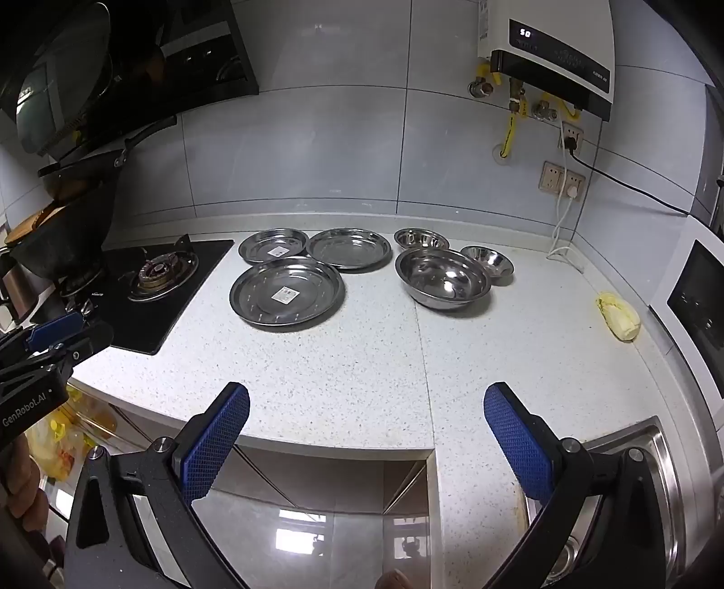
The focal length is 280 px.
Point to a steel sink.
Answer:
[654,444]

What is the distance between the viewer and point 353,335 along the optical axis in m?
0.42

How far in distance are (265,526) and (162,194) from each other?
1.18 metres

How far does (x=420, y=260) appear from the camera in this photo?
530 millimetres

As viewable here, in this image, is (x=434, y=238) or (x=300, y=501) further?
(x=300, y=501)

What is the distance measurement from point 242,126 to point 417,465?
0.79m

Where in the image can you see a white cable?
(561, 253)

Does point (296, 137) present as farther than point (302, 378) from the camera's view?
Yes

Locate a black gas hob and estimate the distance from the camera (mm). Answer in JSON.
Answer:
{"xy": [154, 282], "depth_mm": 482}

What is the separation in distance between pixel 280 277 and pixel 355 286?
147 millimetres

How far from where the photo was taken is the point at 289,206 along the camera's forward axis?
26.59 inches

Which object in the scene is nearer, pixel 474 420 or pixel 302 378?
pixel 474 420

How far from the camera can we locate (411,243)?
633 millimetres

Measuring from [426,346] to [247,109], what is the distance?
2.159 ft

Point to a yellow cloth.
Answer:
(618, 316)

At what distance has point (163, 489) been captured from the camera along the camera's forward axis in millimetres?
46

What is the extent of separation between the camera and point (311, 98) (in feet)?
1.63

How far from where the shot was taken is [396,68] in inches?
17.52

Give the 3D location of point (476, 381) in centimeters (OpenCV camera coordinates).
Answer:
(16.0, 10.7, 36.0)

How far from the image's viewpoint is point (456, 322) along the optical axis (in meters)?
0.45

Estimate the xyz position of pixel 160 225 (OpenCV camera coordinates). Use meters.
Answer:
(-0.642, -0.254, 0.681)
